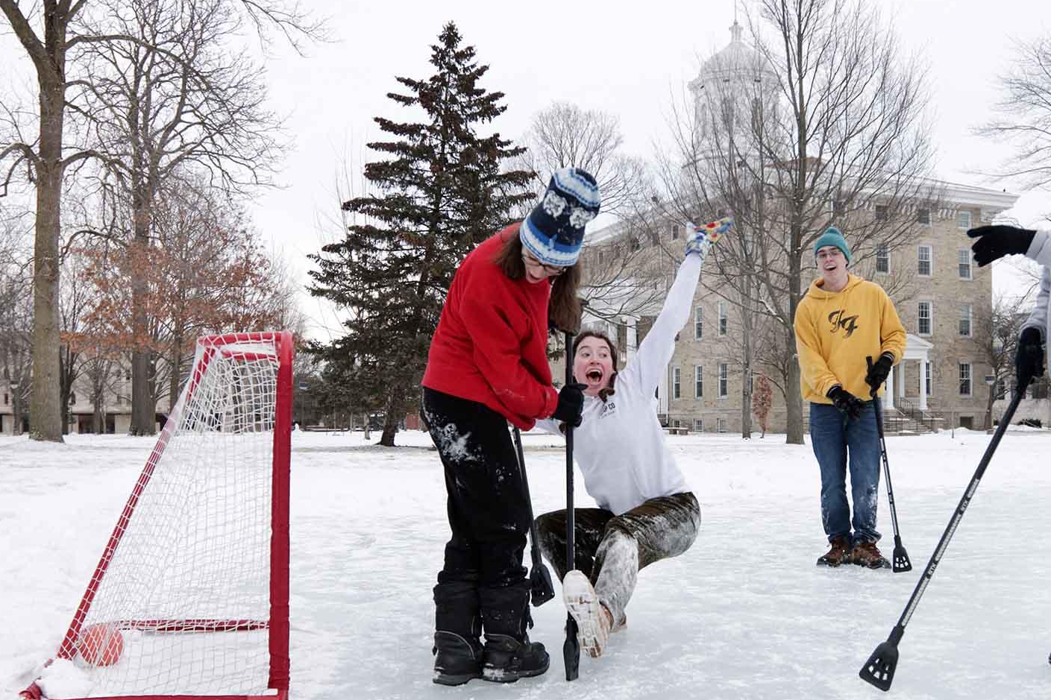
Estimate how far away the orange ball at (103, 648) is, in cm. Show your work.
Edge pixels: (77, 645), (124, 645)
True size ≈ 16.3 cm
Apparent size = 124 − 77 = 47 px
Focal length ≈ 850 px
Distance from the camera = focal length × true size / apparent size = 850 × 16.3 / 47 = 294.8 cm
